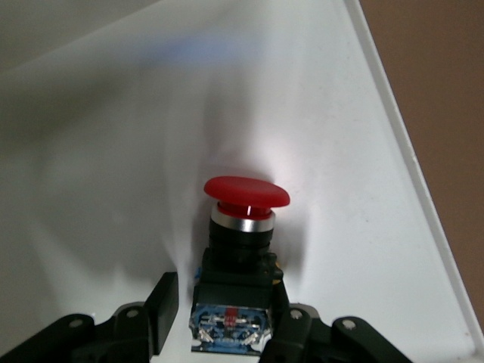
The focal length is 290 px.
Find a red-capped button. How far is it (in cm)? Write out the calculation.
Position in the image: (249, 198)
Opposite edges: (207, 193), (288, 202)
Span in the image = √((288 − 207)² + (202 − 193)²) = 81 px
Actual span ≈ 3.8 cm
Depth = focal length × actual span ÷ span in the image = 290 × 3.8 ÷ 81 = 13.6 cm
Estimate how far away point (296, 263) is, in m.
0.162
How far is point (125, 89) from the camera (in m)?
0.146
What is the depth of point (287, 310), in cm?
11.7
